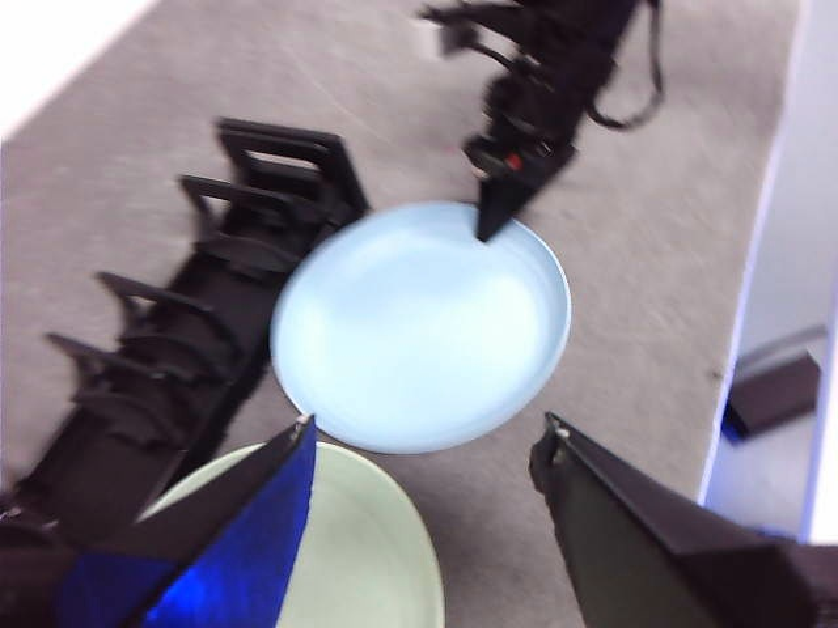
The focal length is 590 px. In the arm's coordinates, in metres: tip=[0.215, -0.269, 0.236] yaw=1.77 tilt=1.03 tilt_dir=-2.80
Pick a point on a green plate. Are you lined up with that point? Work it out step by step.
Green plate: at (364, 568)
Where the gripper would land if lowered vertically: (535, 626)
Error right in the image ~ -0.092 m
Error up in the image ~ 0.032 m
Image right, in the arm's axes = (cos(yaw), sin(yaw)) = (cos(1.77), sin(1.77)) = (-0.198, 0.980)
Image up, in the arm's axes = (-sin(yaw), cos(yaw)) = (-0.980, -0.198)
Move = error right * image right + error up * image up = -0.092 * (-0.198, 0.980) + 0.032 * (-0.980, -0.198) = (-0.013, -0.096) m
Target = tip + move = (0.215, -0.269) + (-0.013, -0.096) = (0.202, -0.365) m
Distance to move = sqrt((-0.013)**2 + (-0.096)**2) = 0.097 m
Lined up (within 0.02 m)? 0.097 >= 0.02, so no
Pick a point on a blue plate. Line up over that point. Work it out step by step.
Blue plate: at (417, 332)
Where the gripper would land if lowered vertically: (535, 626)
Error right in the image ~ -0.060 m
Error up in the image ~ 0.186 m
Image right, in the arm's axes = (cos(yaw), sin(yaw)) = (cos(1.77), sin(1.77)) = (-0.198, 0.980)
Image up, in the arm's axes = (-sin(yaw), cos(yaw)) = (-0.980, -0.198)
Move = error right * image right + error up * image up = -0.060 * (-0.198, 0.980) + 0.186 * (-0.980, -0.198) = (-0.170, -0.096) m
Target = tip + move = (0.215, -0.269) + (-0.170, -0.096) = (0.045, -0.365) m
Distance to move = sqrt((-0.170)**2 + (-0.096)**2) = 0.195 m
Lined up to begin with (within 0.02 m)? 0.195 >= 0.02, so no
